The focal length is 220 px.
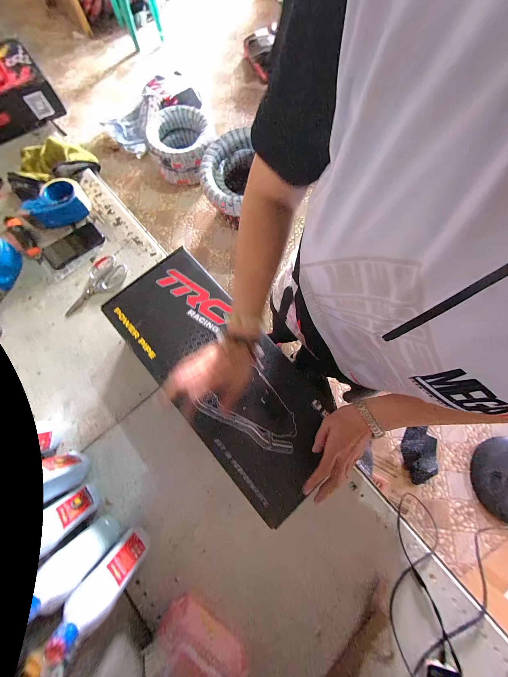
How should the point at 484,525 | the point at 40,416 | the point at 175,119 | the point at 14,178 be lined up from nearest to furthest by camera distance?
the point at 40,416
the point at 14,178
the point at 484,525
the point at 175,119

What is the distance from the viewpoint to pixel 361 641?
1.491ft

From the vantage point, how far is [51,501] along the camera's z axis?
42.4cm

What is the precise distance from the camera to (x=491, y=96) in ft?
0.301

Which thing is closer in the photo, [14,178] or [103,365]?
[103,365]

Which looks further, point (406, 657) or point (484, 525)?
point (484, 525)

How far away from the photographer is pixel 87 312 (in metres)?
0.598

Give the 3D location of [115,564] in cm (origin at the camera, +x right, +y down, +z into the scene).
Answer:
(-24.0, 39.4, 38.2)

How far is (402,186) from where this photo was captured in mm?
126

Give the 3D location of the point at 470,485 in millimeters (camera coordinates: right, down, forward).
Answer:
(1266, 859, 1281)

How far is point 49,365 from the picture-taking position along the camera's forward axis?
1.875ft

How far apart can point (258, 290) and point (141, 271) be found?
18.35 inches

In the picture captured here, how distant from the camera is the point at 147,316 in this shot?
0.457 meters

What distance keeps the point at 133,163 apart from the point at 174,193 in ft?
1.349

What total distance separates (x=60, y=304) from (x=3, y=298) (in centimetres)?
15.7

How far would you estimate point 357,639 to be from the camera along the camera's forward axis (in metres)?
0.464

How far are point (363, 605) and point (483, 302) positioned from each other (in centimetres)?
74.3

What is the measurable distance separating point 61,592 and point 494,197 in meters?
0.643

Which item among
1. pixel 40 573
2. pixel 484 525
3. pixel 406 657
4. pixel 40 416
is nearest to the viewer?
pixel 40 573

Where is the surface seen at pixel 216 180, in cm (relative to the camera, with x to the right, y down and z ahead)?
(-22.1, -93.1, 129.5)

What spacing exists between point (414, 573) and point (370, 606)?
135 millimetres

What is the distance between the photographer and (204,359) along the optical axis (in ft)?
1.179
